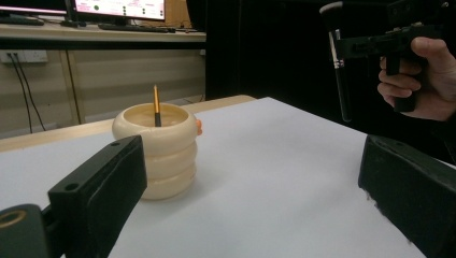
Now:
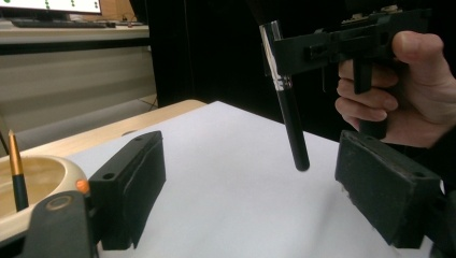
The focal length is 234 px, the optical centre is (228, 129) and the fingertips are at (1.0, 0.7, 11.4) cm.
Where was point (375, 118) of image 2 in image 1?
[403, 95]
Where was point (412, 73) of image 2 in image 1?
[430, 65]
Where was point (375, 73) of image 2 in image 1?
[403, 64]
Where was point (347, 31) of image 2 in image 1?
[382, 36]
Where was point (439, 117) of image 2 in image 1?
[451, 96]
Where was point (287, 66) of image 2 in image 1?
[342, 54]
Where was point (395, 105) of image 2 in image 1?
[418, 87]
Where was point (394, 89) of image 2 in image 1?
[418, 76]
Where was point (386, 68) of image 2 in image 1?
[412, 61]
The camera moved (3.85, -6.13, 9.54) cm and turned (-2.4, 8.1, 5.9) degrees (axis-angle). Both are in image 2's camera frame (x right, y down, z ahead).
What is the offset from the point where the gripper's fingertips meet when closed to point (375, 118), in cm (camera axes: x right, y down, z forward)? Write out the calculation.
Same point in image 1: (403, 95)
Lens distortion: small
Corrected for the turn = (403, 95) rotated by (2.4, -8.1, -5.9) degrees = (353, 73)
Parallax in y = 73 − 118 = -45 px
Pixels from centre = 73 − 129 = -56 px
Depth = (focal length × move down − pixels from centre × move ahead) / parallax = (234 × (-6.13) − (-56) × 9.54) / (-45) = (-1434.42 − (-534.24)) / (-45) = -900.18 / (-45) = 20.0 cm
Right of the camera ≈ 12.8 cm
Down from the camera ≈ -0.9 cm
From the fingertips = (right, down, depth) − fingertips = (12.8, -0.9, 20.0) − (1.0, 0.7, 11.4) = (11.8, -1.6, 8.6) cm
Would closing now pinch that exact spot? no
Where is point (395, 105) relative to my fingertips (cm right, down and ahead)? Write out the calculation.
Same point in image 1: (418, 87)
Lens distortion: small
Corrected for the turn = (418, 87) rotated by (2.4, -8.1, -5.9) degrees = (365, 65)
Parallax in y = 65 − 105 = -40 px
Pixels from centre = 65 − 129 = -64 px
Depth = (focal length × move down − pixels from centre × move ahead) / parallax = (234 × (-6.13) − (-64) × 9.54) / (-40) = (-1434.42 − (-610.56)) / (-40) = -823.86 / (-40) = 20.6 cm
Right of the camera ≈ 14.9 cm
Down from the camera ≈ -2.1 cm
From the fingertips = (right, down, depth) − fingertips = (14.9, -2.1, 20.6) − (1.0, 0.7, 11.4) = (13.9, -2.8, 9.2) cm
Would closing now pinch that exact spot? no
